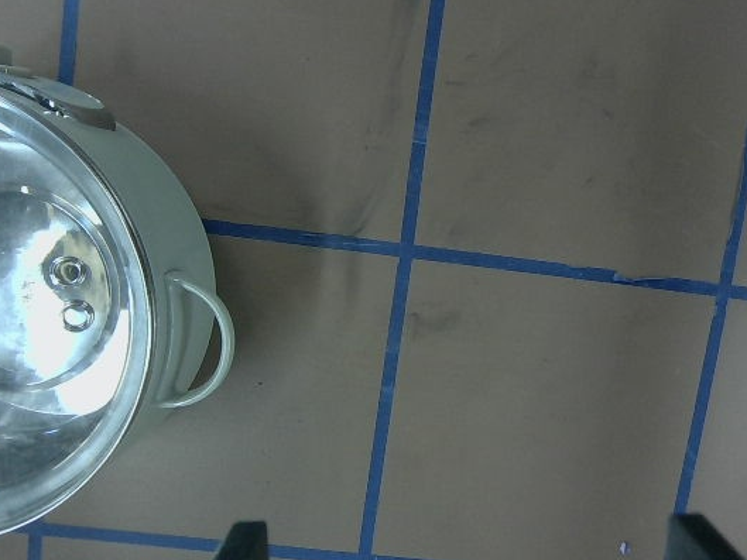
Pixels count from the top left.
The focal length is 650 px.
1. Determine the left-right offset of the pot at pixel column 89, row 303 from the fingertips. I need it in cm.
left by 20.2 cm
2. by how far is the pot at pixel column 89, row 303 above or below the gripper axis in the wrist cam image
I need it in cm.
up by 2.9 cm
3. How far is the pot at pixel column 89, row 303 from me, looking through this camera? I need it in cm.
38.0 cm
